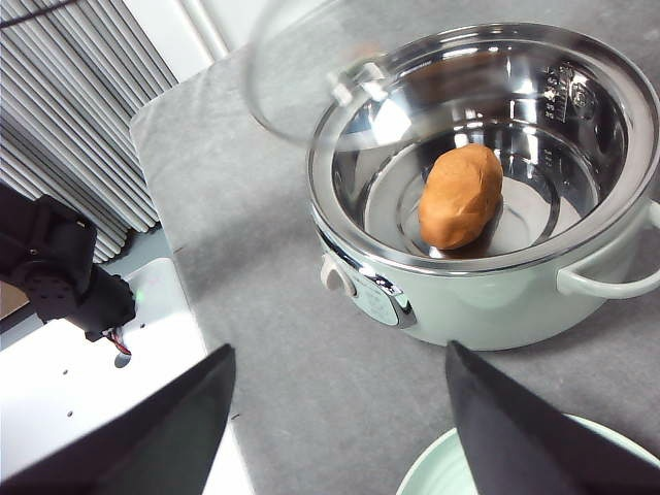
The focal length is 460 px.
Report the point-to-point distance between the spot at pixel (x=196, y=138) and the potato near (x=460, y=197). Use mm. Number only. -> 439
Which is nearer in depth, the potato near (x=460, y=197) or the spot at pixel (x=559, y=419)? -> spot at pixel (x=559, y=419)
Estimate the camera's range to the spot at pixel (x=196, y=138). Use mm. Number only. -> 654
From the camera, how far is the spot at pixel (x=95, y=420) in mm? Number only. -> 449
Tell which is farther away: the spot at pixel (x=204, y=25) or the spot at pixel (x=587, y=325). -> spot at pixel (x=204, y=25)
